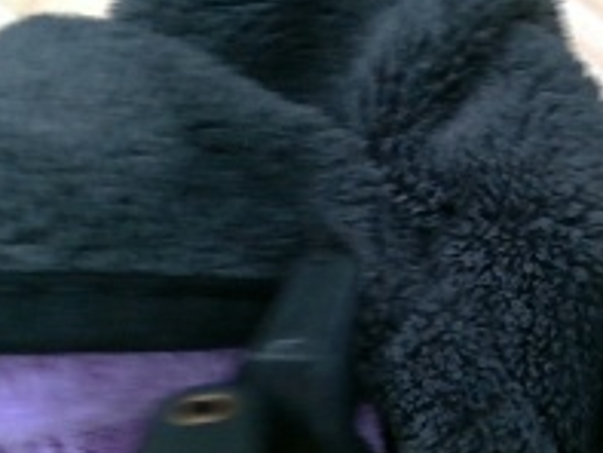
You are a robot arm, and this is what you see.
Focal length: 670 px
**As seen in the photo, which lies farther from the camera: the point at 237,35 or the point at 567,166?**
The point at 237,35

**Where along the depth axis is the point at 601,252, counting from the camera?**
Approximately 8.8 centimetres

**From where this photo was taken, how far away is the fleece at 384,111?**
Approximately 10.1 centimetres

**Tell me how far into the scene the point at 182,172 sits, measured from the camera.**
Approximately 9.5 centimetres

